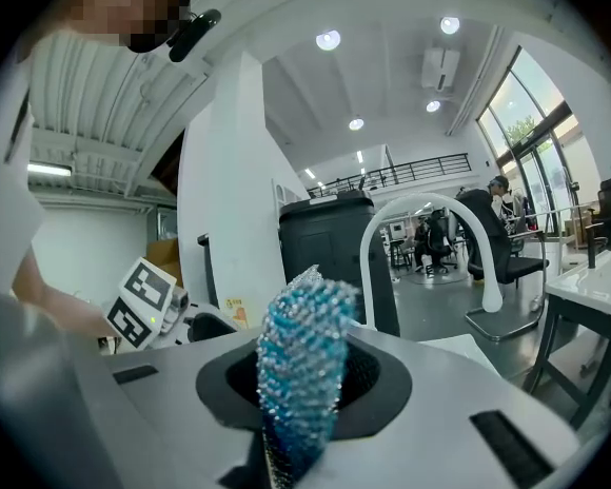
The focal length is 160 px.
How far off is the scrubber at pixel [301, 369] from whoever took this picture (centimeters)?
Close to 6.2 centimeters.
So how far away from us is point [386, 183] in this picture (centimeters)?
I'd say 504.5 centimeters.
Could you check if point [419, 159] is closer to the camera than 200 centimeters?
no
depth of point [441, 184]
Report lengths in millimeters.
I'd say 4156 millimeters.
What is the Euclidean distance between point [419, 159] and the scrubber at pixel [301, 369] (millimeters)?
They're about 6805 millimeters apart.
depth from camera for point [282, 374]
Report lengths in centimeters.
Estimated at 6.2 centimeters.
